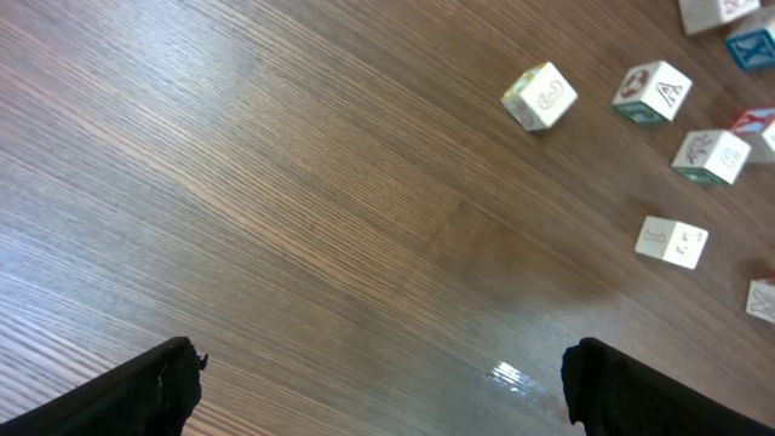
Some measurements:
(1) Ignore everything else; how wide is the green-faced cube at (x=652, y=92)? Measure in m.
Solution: Roughly 0.042 m.
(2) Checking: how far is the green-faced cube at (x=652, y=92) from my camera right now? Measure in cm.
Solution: It's about 26.6 cm away.
